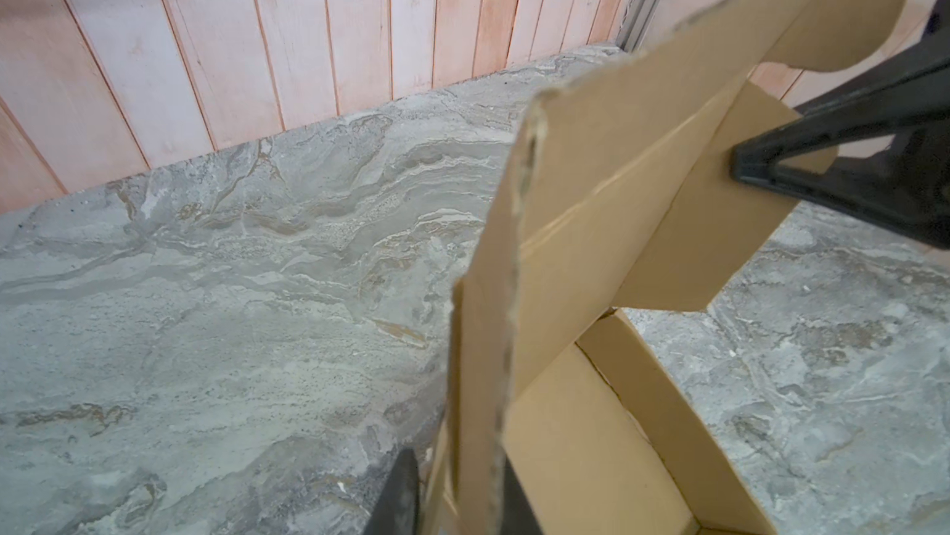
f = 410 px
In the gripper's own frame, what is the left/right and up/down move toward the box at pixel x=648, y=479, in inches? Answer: Right: 5.6 inches, down: 7.4 inches
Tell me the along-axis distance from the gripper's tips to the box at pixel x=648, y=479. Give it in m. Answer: ~0.124 meters
